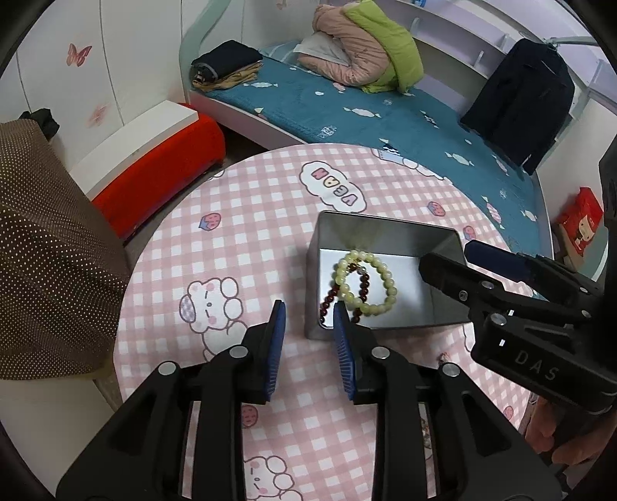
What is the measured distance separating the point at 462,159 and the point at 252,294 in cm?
113.0

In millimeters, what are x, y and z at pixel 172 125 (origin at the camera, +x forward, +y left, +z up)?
(772, 568, 508)

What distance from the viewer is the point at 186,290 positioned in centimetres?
20.7

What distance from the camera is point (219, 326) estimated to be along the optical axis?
0.647 feet

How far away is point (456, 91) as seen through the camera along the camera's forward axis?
1.103 m

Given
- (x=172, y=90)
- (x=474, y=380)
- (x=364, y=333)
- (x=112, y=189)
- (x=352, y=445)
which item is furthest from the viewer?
(x=172, y=90)

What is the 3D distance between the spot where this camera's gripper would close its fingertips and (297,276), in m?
0.102

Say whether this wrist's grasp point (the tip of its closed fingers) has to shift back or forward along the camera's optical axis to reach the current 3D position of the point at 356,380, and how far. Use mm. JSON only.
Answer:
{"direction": "back", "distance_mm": 61}

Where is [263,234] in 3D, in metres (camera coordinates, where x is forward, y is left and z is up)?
(0.248, 0.047, 0.014)

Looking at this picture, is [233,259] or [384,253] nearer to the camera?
[233,259]

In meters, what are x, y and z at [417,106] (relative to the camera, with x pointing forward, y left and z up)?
(1.084, -0.627, 0.811)

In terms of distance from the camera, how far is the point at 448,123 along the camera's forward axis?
1.066 metres

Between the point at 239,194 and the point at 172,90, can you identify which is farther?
the point at 172,90

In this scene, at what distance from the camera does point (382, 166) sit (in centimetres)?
32.7

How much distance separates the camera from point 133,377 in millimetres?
155

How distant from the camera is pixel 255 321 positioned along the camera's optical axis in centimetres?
20.5

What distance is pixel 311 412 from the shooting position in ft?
0.564

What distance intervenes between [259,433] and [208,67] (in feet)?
3.950

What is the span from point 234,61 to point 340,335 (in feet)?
3.992

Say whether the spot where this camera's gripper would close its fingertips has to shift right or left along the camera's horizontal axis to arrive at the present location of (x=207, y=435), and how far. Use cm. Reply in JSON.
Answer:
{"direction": "left", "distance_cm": 2.6}

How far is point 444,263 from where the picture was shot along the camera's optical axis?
11.4cm

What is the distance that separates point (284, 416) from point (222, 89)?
1.199 m

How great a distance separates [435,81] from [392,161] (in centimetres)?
148.9

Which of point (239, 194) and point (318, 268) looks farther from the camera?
point (239, 194)

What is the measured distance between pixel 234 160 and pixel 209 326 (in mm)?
1201

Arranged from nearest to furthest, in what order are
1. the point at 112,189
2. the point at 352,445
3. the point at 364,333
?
the point at 364,333
the point at 352,445
the point at 112,189

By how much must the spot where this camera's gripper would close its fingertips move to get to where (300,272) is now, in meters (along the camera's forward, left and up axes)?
(0.104, 0.008, 0.010)
